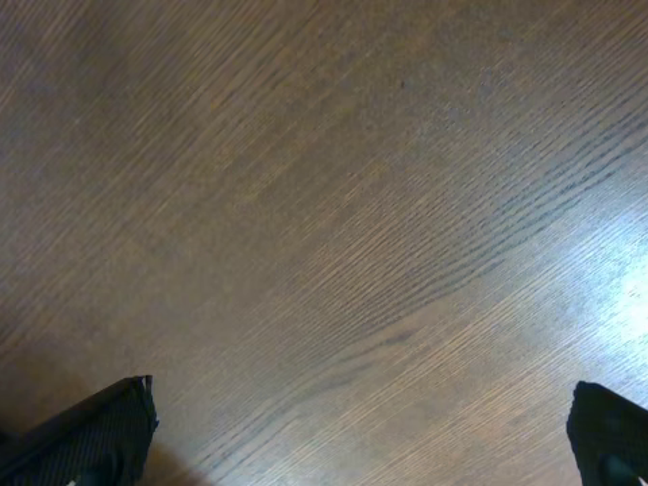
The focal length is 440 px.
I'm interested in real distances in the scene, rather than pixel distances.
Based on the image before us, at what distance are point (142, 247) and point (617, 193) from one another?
11.56 inches

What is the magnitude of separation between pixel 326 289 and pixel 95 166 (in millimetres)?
164

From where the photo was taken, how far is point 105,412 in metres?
0.081

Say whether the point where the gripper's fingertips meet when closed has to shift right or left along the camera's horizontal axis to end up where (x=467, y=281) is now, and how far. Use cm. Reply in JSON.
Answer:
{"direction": "right", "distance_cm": 8.3}

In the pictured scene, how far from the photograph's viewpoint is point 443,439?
30.6 centimetres

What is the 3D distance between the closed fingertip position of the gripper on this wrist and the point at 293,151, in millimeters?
189

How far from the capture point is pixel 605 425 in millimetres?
77

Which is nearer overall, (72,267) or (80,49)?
(80,49)

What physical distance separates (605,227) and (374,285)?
0.464 ft

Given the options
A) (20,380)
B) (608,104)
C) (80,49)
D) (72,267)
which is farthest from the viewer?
(20,380)

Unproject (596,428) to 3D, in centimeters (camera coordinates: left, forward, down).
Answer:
(-5.3, 8.1, 3.6)

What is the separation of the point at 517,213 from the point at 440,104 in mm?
78

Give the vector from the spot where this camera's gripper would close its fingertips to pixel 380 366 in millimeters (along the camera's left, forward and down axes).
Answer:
(-31, 201, 50)

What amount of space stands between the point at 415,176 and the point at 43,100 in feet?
0.747

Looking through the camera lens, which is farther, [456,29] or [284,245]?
[284,245]

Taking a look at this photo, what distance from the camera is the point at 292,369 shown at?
30.7 cm

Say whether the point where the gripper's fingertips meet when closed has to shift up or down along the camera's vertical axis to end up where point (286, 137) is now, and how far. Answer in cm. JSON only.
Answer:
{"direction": "up", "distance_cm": 9.6}

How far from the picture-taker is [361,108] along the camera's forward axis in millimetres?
246

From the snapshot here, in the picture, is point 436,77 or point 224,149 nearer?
point 436,77

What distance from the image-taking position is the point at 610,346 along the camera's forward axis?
0.264 metres

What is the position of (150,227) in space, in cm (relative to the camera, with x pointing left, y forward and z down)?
(11.1, 29.0, -1.0)

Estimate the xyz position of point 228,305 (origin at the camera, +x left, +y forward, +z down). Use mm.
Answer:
(63, 299, 42)

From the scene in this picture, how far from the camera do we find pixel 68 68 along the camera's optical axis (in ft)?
0.874

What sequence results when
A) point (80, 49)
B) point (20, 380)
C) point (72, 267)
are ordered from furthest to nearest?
1. point (20, 380)
2. point (72, 267)
3. point (80, 49)

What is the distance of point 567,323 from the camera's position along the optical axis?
0.264m

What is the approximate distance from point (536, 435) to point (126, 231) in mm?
310

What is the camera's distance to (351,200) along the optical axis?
26.3 cm
